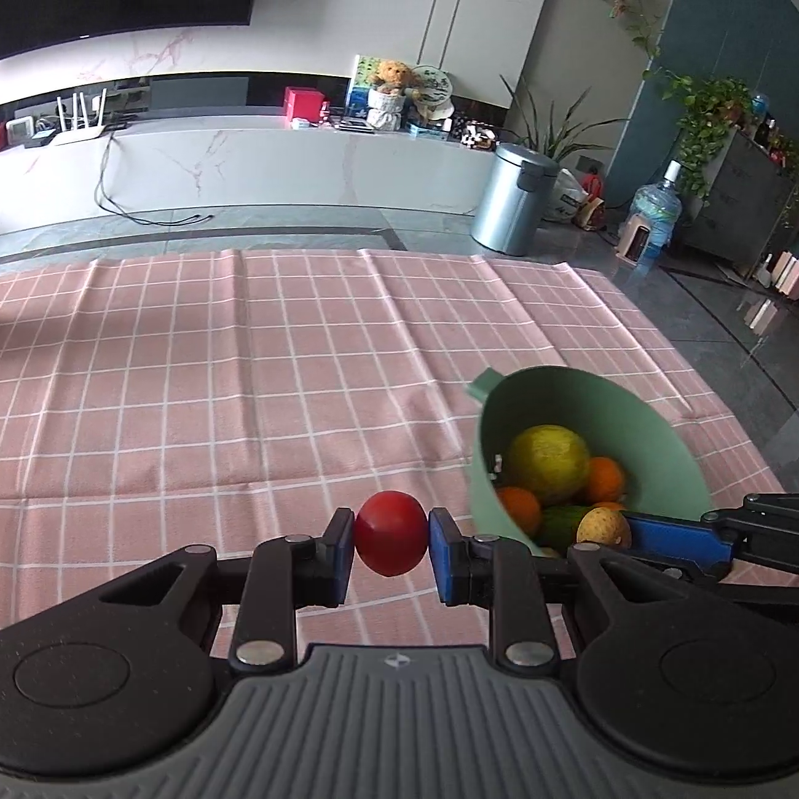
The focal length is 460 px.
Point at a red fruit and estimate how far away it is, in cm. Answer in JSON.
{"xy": [392, 522], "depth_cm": 13.8}
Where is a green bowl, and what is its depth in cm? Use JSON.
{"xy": [617, 425], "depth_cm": 35.8}
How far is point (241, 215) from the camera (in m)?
1.451
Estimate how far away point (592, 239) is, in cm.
207.9
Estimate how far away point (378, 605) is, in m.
0.269
